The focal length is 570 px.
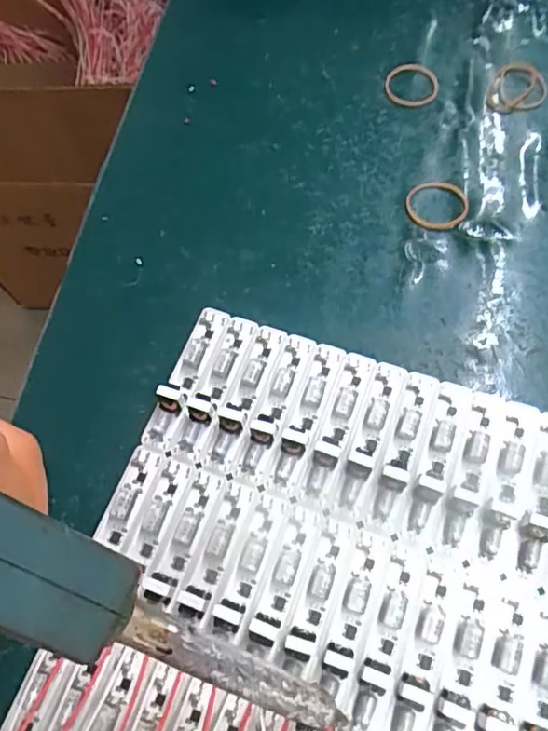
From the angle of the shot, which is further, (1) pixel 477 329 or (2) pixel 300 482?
(1) pixel 477 329

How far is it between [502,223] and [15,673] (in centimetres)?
30.5

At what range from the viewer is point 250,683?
0.170m

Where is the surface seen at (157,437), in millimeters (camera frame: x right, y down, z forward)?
(-53, 33, 260)

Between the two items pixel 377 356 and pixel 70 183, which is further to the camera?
pixel 70 183

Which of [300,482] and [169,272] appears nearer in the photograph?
[300,482]

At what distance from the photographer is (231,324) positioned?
0.284 m

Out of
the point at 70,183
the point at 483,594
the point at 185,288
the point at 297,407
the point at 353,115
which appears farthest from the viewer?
the point at 70,183

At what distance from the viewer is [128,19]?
0.831 metres

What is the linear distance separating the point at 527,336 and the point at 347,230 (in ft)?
0.345

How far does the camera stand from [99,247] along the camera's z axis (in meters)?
0.310

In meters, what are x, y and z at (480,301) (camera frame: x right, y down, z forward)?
(0.101, -0.031, 0.280)

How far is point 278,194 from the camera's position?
1.047ft

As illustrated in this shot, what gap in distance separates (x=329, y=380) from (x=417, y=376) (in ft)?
0.134

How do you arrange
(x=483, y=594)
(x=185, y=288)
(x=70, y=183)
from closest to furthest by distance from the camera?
(x=483, y=594) → (x=185, y=288) → (x=70, y=183)

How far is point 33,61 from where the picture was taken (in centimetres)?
94.5

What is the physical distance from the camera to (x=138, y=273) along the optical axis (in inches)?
11.85

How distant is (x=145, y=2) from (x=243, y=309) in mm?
738

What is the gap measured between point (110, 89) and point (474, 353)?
1.820 feet

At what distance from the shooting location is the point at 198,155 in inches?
13.23

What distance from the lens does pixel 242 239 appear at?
0.307 metres

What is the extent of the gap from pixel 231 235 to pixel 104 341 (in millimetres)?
87

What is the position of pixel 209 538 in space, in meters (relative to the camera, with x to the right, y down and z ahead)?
(-0.027, 0.073, 0.239)
